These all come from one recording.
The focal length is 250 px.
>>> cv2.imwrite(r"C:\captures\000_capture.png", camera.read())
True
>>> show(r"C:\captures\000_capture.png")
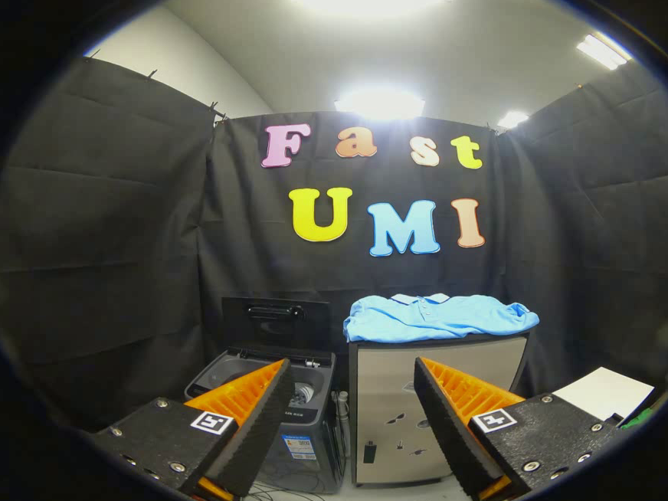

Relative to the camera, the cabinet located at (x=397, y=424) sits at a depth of 44.1 cm.
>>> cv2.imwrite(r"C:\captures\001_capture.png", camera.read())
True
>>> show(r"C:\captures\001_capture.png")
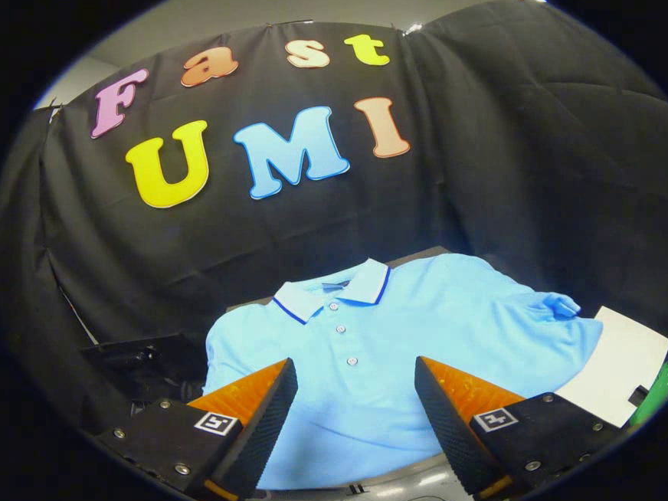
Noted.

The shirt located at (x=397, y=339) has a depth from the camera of 21.5 cm.
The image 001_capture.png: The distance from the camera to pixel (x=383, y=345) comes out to 21.3 cm.
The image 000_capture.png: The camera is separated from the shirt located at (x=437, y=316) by 47.4 cm.
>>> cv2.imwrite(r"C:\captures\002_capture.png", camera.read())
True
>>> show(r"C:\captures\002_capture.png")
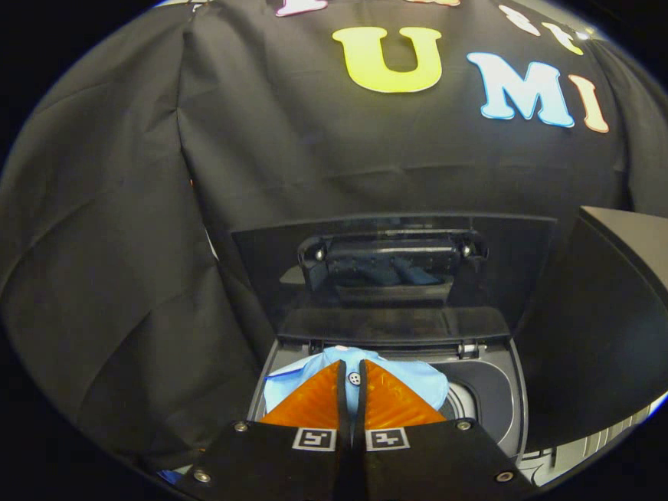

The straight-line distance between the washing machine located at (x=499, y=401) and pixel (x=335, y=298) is 28.9 cm.
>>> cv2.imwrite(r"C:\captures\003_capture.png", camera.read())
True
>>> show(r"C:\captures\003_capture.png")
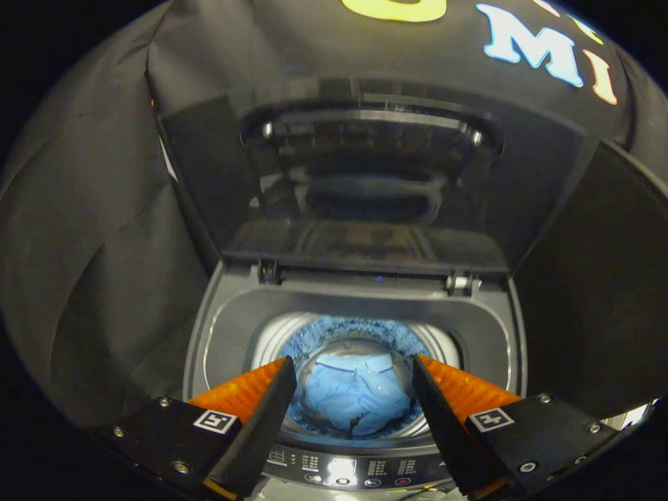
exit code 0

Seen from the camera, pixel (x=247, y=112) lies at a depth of 14.9 cm.
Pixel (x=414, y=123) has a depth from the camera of 14.3 cm.
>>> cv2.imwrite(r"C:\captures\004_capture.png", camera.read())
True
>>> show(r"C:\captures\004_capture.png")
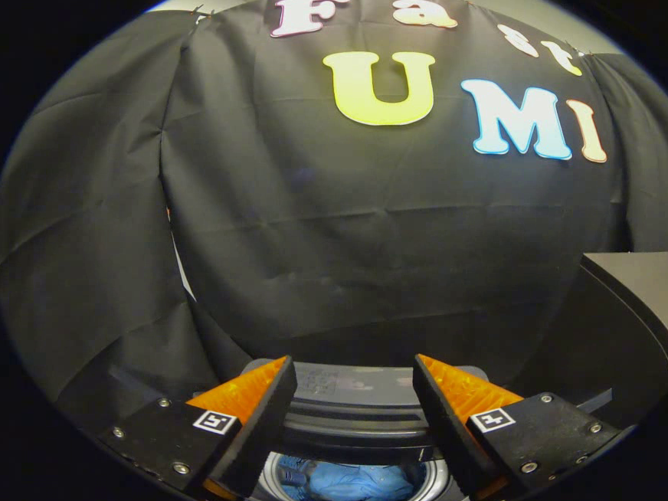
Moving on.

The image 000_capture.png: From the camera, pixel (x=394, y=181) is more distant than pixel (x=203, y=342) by 20.2 cm.
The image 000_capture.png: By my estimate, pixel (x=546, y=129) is 85.2 cm from the camera.
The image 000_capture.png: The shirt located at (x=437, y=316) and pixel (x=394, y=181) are 98.5 cm apart.
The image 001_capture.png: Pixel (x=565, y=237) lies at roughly 57.8 cm from the camera.
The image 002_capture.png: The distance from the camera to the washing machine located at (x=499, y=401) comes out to 22.6 cm.
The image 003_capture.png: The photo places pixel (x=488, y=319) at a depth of 24.2 cm.
